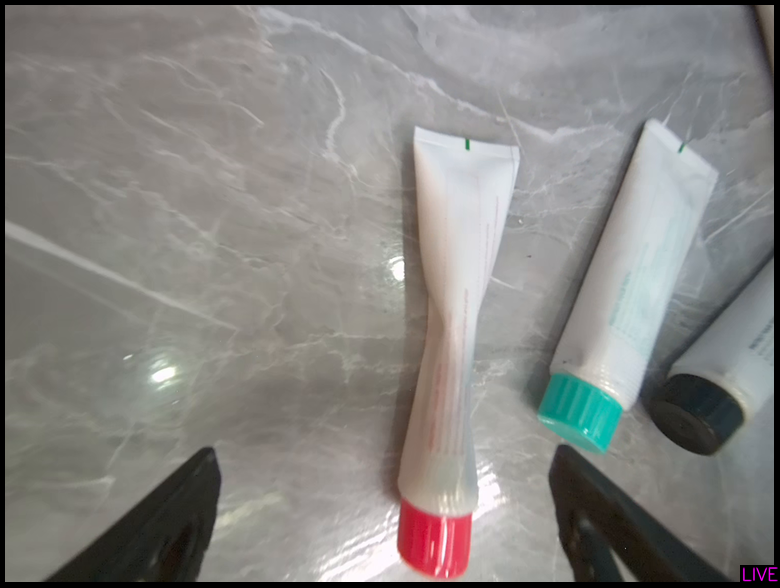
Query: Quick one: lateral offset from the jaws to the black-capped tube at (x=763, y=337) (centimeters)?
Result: Right 17.6 centimeters.
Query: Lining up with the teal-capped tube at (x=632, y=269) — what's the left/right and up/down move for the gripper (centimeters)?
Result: Right 11.4 centimeters, then up 1.8 centimeters.
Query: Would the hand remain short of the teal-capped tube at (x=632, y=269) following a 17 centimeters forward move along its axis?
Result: No.
